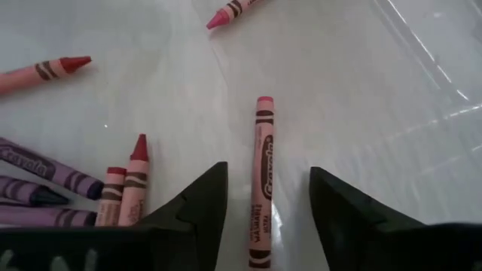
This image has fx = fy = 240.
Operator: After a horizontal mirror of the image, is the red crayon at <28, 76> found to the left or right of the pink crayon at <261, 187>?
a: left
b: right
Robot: b
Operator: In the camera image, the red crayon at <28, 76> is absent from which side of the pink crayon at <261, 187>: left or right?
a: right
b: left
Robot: a
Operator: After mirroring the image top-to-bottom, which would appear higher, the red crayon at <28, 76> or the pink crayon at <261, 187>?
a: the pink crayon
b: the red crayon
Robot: a
